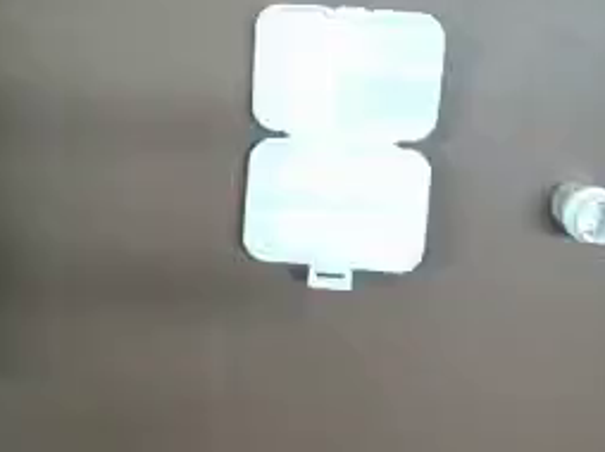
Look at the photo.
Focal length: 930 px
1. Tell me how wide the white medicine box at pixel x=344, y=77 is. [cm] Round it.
10
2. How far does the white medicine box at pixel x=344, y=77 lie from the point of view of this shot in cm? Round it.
54
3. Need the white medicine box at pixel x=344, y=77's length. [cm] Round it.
16
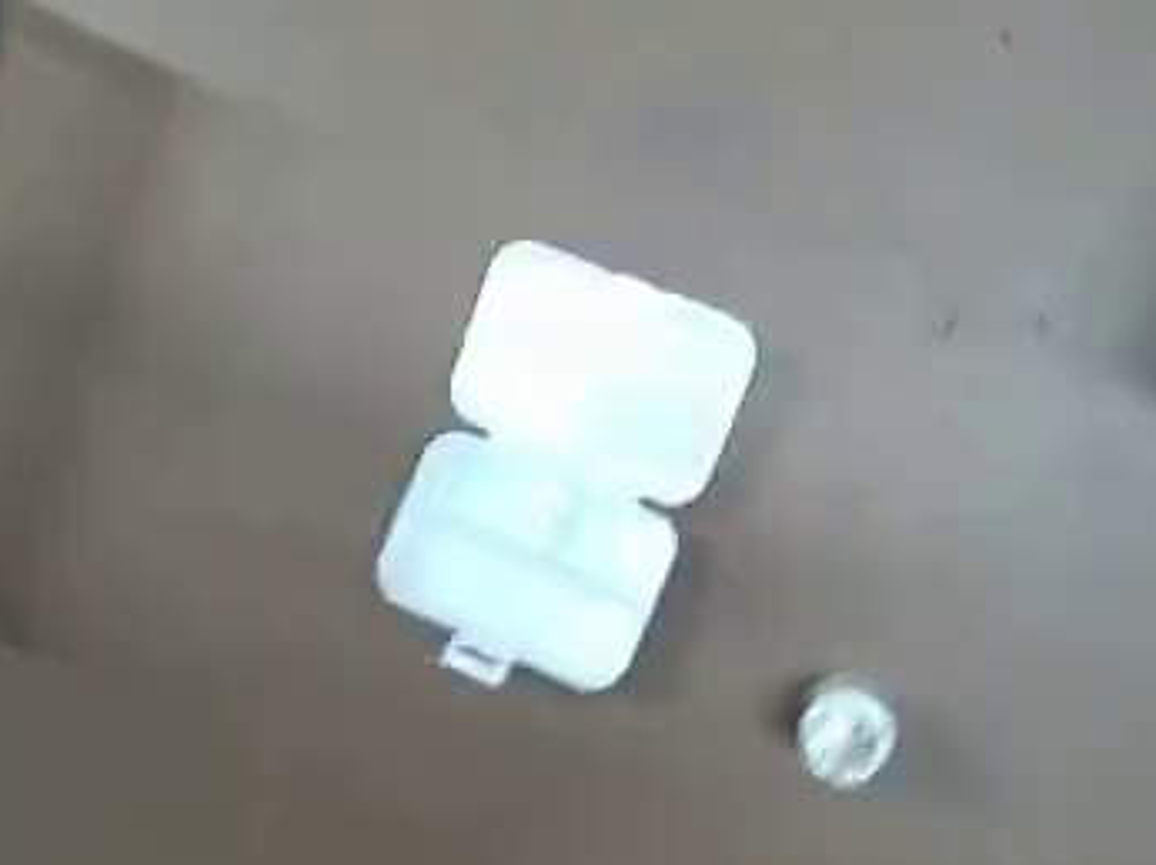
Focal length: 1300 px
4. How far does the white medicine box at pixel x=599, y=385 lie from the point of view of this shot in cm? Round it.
50
